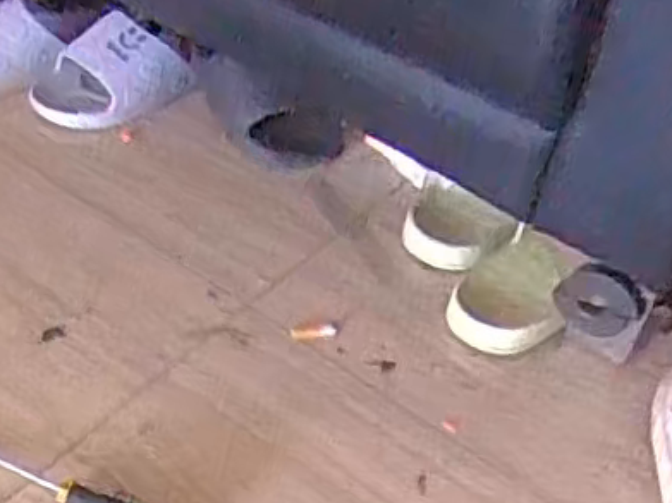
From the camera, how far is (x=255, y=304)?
0.795 metres

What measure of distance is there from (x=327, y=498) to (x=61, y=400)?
211 millimetres

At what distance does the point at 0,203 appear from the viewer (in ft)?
2.835

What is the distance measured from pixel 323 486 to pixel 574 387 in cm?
22.0

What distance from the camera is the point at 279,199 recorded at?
2.911 ft

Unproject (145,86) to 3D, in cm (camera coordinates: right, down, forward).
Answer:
(-18.6, -15.8, 95.8)

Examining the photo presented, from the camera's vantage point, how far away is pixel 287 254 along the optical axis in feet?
2.720

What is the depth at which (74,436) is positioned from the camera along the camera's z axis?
26.78 inches

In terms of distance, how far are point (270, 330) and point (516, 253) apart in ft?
0.682

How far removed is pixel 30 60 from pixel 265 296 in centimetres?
35.6

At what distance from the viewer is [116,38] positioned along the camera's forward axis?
0.954 m

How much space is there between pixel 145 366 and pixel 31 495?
13.5 cm

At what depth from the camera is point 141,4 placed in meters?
0.938

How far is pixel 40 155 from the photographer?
91.8cm

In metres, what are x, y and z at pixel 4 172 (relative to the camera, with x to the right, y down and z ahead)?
(-0.306, -0.072, 0.895)

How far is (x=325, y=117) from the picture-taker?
86.8 cm

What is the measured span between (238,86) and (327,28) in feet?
0.650

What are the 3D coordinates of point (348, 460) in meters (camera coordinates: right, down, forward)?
(0.009, 0.151, 0.687)
